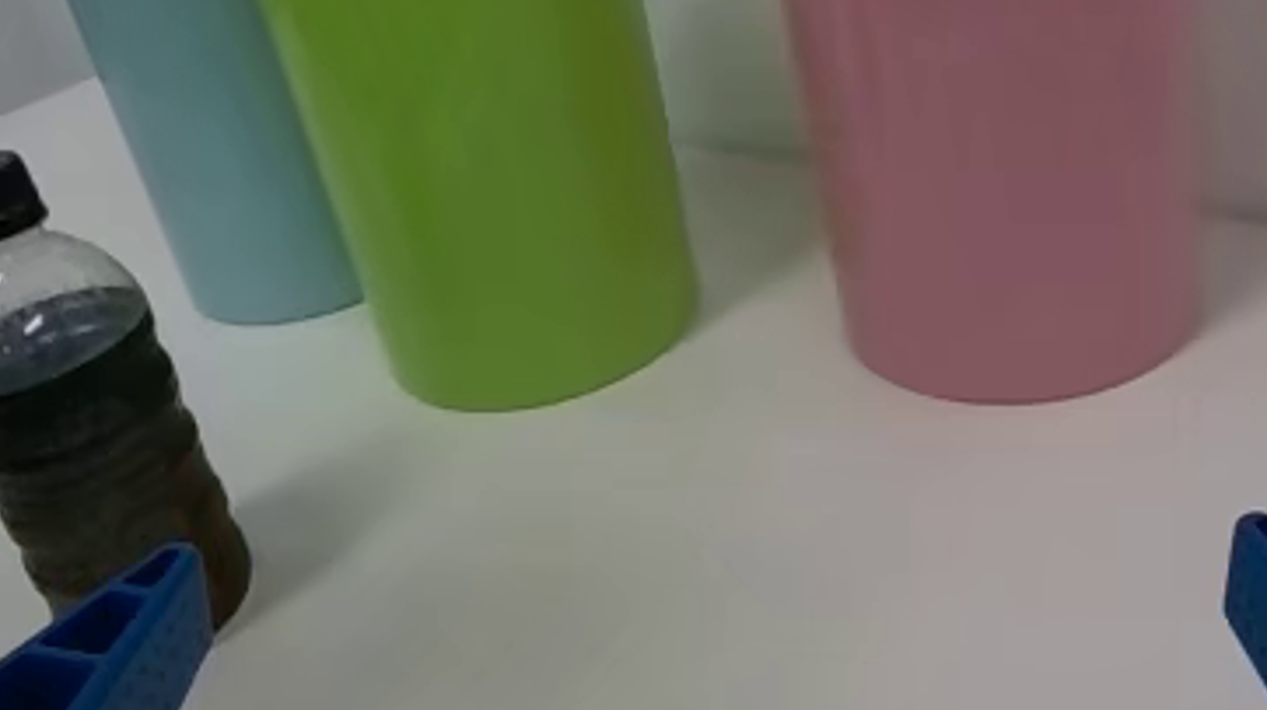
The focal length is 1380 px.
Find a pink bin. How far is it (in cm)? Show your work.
Location: (992, 64)
Edges: (799, 96), (1192, 55)
Apparent size = √((1192 − 799)² + (96 − 55)²) = 395 px
Actual size ≈ 14.6 cm
Depth = focal length × actual size ÷ apparent size = 1380 × 14.6 ÷ 395 = 51.0 cm
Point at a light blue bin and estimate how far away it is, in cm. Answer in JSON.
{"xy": [204, 64], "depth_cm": 64.9}
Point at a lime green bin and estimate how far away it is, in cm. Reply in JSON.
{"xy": [467, 103], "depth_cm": 53.9}
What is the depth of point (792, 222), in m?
0.71
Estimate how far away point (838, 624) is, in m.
0.44
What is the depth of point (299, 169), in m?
0.68
